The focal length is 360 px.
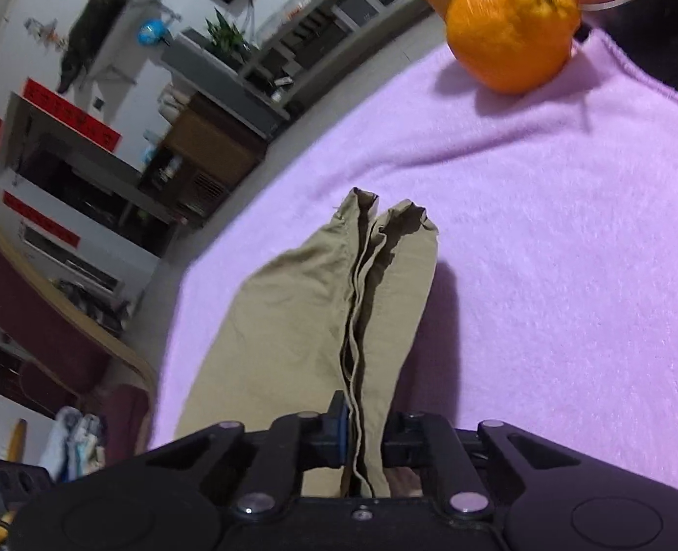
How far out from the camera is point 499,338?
16.9cm

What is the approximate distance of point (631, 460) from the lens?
0.093 m

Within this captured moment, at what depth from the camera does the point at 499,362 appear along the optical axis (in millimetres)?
162

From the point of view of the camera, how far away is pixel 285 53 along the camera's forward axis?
1.912m

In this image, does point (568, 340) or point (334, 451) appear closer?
point (334, 451)

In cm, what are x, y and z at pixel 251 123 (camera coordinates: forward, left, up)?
(216.8, 57.0, 98.7)

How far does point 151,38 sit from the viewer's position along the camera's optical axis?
1675 millimetres

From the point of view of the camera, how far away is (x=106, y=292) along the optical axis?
341.8cm

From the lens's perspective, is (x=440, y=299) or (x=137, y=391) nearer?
(x=440, y=299)

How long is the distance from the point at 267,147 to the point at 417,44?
1.176 meters

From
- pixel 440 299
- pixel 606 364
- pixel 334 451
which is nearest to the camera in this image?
pixel 334 451

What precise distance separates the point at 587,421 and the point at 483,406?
0.174ft

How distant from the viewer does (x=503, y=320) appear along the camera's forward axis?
0.565ft

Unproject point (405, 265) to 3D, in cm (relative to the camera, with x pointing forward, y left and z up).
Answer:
(16.3, -3.0, 0.5)

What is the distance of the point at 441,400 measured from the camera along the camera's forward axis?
0.176m

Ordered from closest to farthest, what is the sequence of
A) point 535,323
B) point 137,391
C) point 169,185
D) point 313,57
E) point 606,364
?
point 606,364
point 535,323
point 137,391
point 313,57
point 169,185

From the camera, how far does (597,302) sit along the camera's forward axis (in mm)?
138

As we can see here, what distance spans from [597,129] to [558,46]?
0.209 ft

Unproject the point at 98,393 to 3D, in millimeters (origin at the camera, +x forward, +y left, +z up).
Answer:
(651, 543, -244)

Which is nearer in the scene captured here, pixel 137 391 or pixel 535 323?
pixel 535 323

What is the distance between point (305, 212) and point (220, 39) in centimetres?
209.4

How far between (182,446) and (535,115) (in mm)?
272

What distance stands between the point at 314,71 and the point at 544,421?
7.118ft
